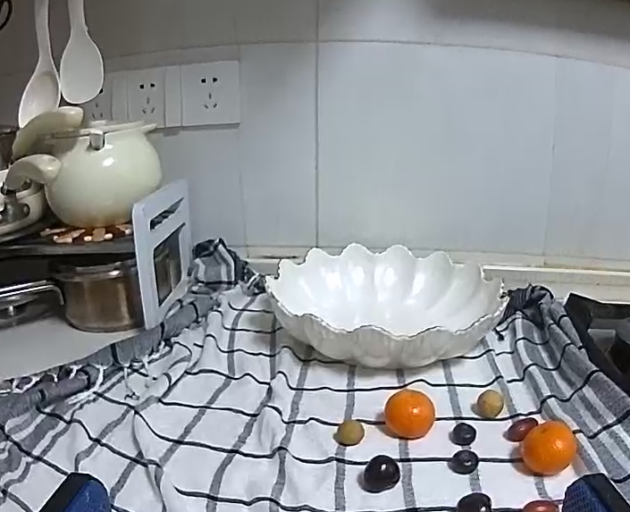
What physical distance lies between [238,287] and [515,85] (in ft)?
1.59

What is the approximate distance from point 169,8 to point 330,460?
0.64 metres

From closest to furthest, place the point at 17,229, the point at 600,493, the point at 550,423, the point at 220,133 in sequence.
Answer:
the point at 600,493
the point at 550,423
the point at 17,229
the point at 220,133

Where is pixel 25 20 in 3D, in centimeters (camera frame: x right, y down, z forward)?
(-40.0, -33.8, 63.8)

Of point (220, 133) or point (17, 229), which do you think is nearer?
point (17, 229)

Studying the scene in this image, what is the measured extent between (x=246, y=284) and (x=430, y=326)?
270 millimetres

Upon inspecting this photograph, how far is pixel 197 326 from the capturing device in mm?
669

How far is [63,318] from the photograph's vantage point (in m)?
0.72

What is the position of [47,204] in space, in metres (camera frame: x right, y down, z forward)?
(-0.371, -0.080, 0.701)

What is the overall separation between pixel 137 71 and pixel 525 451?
27.53 inches

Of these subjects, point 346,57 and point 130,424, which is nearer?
point 130,424

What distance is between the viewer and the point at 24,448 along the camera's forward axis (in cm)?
43.0

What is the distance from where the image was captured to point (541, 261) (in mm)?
780

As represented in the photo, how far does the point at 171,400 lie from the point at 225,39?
0.49 meters

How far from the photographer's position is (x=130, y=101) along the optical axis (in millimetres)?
758

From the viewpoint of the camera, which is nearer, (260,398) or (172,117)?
(260,398)

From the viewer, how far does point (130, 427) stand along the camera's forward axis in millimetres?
470

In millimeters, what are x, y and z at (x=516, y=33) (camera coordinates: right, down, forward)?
(275, -316, 685)

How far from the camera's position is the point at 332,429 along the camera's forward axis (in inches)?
18.56

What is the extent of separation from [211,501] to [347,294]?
1.291 ft

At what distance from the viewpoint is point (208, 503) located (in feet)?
1.24

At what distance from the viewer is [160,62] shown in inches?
29.27

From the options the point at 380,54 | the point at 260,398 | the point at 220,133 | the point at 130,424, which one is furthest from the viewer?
the point at 220,133
